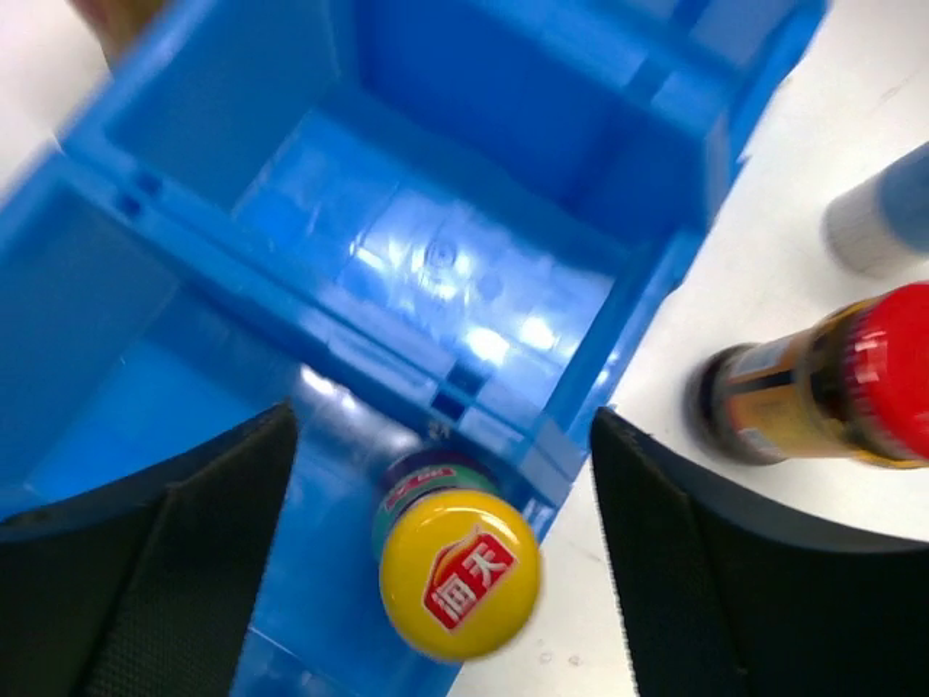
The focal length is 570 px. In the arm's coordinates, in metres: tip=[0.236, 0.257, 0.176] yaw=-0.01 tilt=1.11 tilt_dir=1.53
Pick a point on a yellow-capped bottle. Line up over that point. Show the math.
Yellow-capped bottle: pixel (459, 555)
Going straight down, the gripper lands at: (434, 441)
Gap right in the image ≈ 0.002 m
Gap up in the image ≈ -0.030 m
Image right, in the arm's axes = (cos(yaw), sin(yaw)) = (cos(-0.01), sin(-0.01)) = (1.000, -0.010)
Image up, in the arm's axes = (-sin(yaw), cos(yaw)) = (0.010, 1.000)
Move = gap right * image right + gap up * image up = 0.002 * (1.000, -0.010) + (-0.030) * (0.010, 1.000) = (0.002, -0.030) m
Target = tip + move = (0.236, 0.257) + (0.002, -0.030) = (0.238, 0.227) m
Length of the move = sqrt(0.002^2 + (-0.030)^2) = 0.030 m
Lined up before the move (within 0.02 m)? 0.030 >= 0.02, so no
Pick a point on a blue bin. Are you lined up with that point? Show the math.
Blue bin: pixel (414, 218)
Going straight down, the gripper lands at: (434, 441)
Gap right in the image ≈ -0.012 m
Gap up in the image ≈ 0.132 m
Image right, in the arm's axes = (cos(yaw), sin(yaw)) = (cos(-0.01), sin(-0.01)) = (1.000, -0.010)
Image up, in the arm's axes = (-sin(yaw), cos(yaw)) = (0.010, 1.000)
Move = gap right * image right + gap up * image up = -0.012 * (1.000, -0.010) + 0.132 * (0.010, 1.000) = (-0.011, 0.132) m
Target = tip + move = (0.236, 0.257) + (-0.011, 0.132) = (0.225, 0.389) m
Length of the move = sqrt((-0.011)^2 + 0.132^2) = 0.132 m
Lined up (within 0.02 m)? 0.132 >= 0.02, so no
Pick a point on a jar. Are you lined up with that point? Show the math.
Jar: pixel (836, 388)
Going straight down, the gripper lands at: (434, 441)
Gap right in the image ≈ 0.146 m
Gap up in the image ≈ 0.019 m
Image right, in the arm's axes = (cos(yaw), sin(yaw)) = (cos(-0.01), sin(-0.01)) = (1.000, -0.010)
Image up, in the arm's axes = (-sin(yaw), cos(yaw)) = (0.010, 1.000)
Move = gap right * image right + gap up * image up = 0.146 * (1.000, -0.010) + 0.019 * (0.010, 1.000) = (0.146, 0.018) m
Target = tip + move = (0.236, 0.257) + (0.146, 0.018) = (0.382, 0.275) m
Length of the move = sqrt(0.146^2 + 0.018^2) = 0.147 m
Lined up (within 0.02 m)? 0.147 >= 0.02, so no
